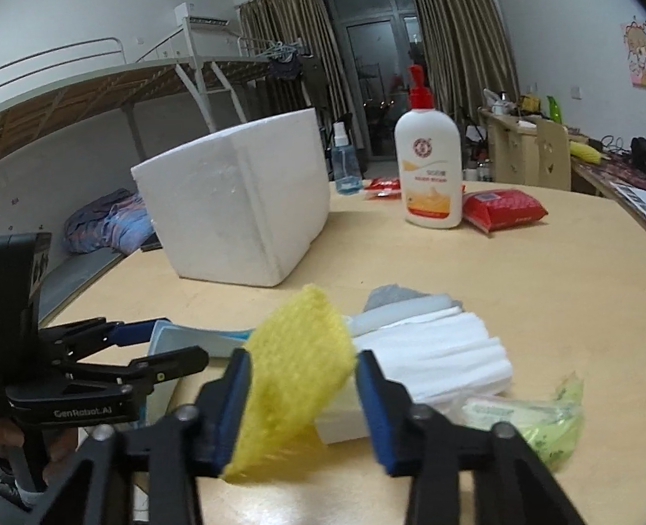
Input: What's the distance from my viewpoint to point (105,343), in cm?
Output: Around 17.9 cm.
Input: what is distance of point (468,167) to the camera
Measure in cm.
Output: It's roughly 243.7 cm from the lens.
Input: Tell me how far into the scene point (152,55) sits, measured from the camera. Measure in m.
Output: Roughly 2.043 m.
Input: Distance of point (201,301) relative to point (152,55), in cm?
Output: It's about 317.1 cm.
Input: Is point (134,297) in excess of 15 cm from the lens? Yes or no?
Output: yes
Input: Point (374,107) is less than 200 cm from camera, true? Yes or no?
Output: no
